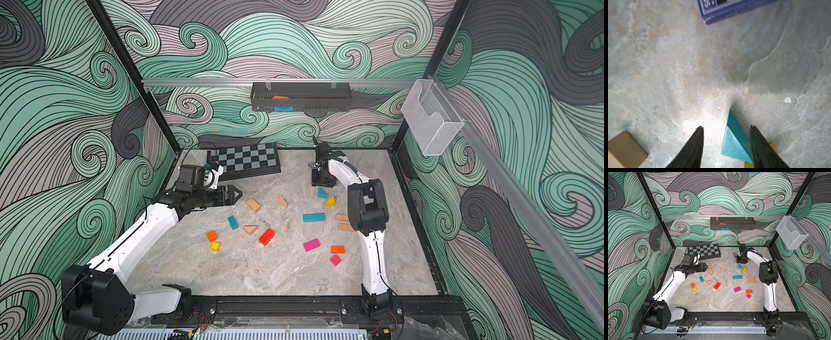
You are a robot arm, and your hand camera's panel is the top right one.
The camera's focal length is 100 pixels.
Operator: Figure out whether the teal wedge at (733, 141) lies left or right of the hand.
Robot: right
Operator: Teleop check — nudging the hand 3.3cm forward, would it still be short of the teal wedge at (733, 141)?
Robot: Nope
